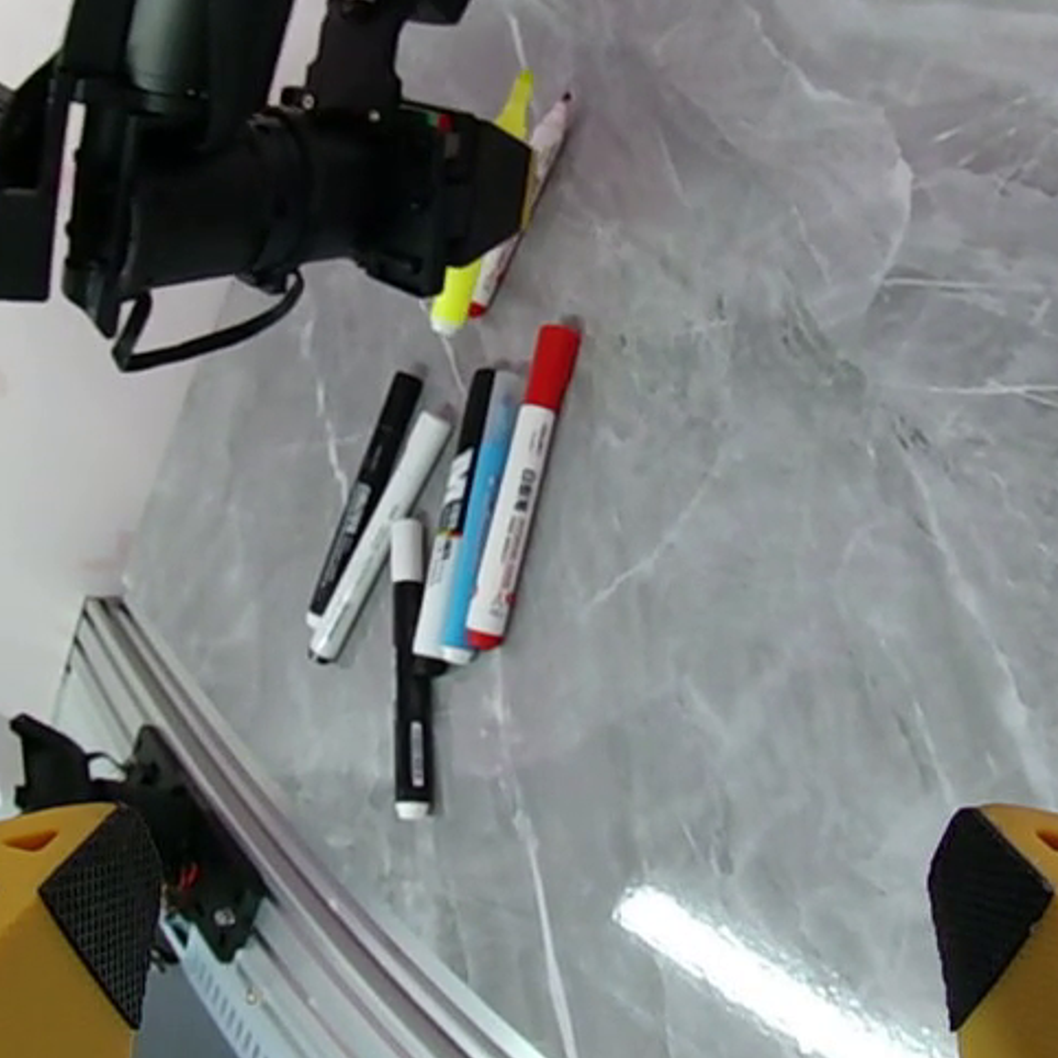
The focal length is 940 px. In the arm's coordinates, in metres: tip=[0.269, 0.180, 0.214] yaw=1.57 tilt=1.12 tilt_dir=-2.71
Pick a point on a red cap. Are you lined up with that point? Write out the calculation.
Red cap: pixel (556, 350)
Spot straight below the gripper: (1012, 818)
Gap right in the picture: about -0.162 m
Gap up in the picture: about 0.217 m
Picture right, in the arm's axes = (cos(yaw), sin(yaw)) = (cos(1.57), sin(1.57)) = (0.001, 1.000)
Picture up, in the arm's axes = (-sin(yaw), cos(yaw)) = (-1.000, 0.001)
Move = gap right * picture right + gap up * picture up = -0.162 * (0.001, 1.000) + 0.217 * (-1.000, 0.001) = (-0.217, -0.162) m
Target = tip + move = (0.269, 0.180) + (-0.217, -0.162) = (0.052, 0.018) m
Distance to move = sqrt((-0.217)^2 + (-0.162)^2) = 0.271 m
Lined up (within 0.02 m)? 0.271 >= 0.02, so no
